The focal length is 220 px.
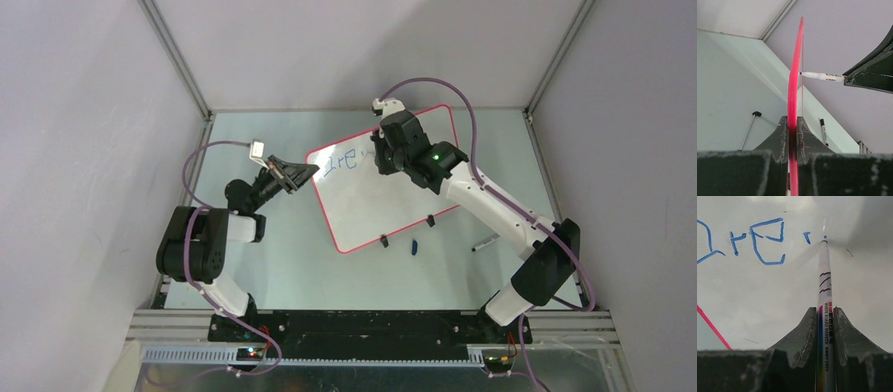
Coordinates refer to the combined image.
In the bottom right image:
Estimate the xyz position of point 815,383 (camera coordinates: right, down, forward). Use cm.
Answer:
(0.9, 3.9, 9.7)

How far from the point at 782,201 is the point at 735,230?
0.050 m

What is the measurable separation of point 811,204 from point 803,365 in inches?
5.21

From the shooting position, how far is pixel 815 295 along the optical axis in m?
0.236

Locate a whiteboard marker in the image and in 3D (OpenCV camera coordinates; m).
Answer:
(825, 276), at (0.022, -0.013, 0.158)

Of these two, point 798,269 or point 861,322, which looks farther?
point 861,322

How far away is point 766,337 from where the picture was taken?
0.312 metres

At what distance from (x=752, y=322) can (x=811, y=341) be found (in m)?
0.210

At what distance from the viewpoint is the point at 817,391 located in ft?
0.313

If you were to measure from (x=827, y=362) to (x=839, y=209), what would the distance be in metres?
0.114

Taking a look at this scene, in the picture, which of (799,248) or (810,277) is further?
(810,277)

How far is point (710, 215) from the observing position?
184mm

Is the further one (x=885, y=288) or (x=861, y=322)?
(x=861, y=322)

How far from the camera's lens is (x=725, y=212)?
0.589 ft

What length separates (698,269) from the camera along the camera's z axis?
0.232 meters

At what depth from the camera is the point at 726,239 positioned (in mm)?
199

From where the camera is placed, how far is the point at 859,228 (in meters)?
0.170

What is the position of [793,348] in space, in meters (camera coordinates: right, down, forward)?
(0.000, 0.020, 0.081)
